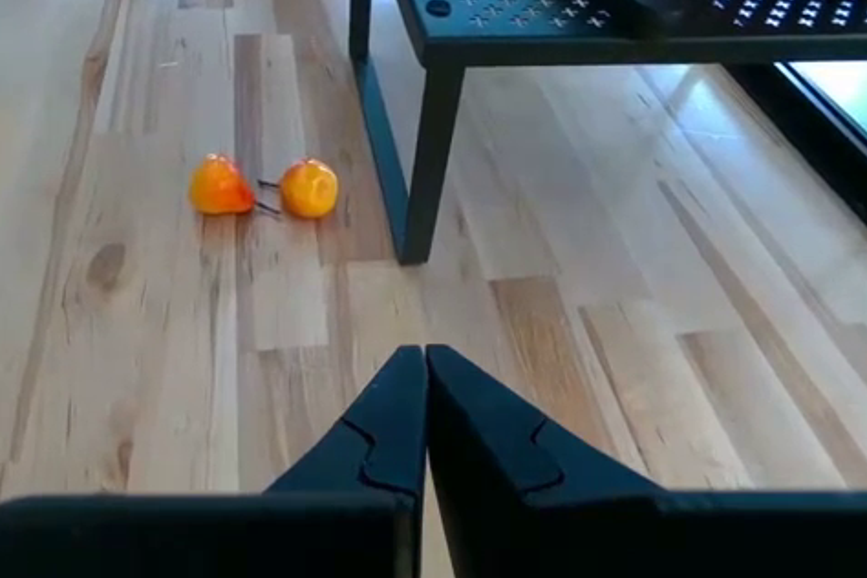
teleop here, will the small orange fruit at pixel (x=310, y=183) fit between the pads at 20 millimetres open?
no

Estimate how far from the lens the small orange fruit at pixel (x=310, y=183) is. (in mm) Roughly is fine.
322 millimetres

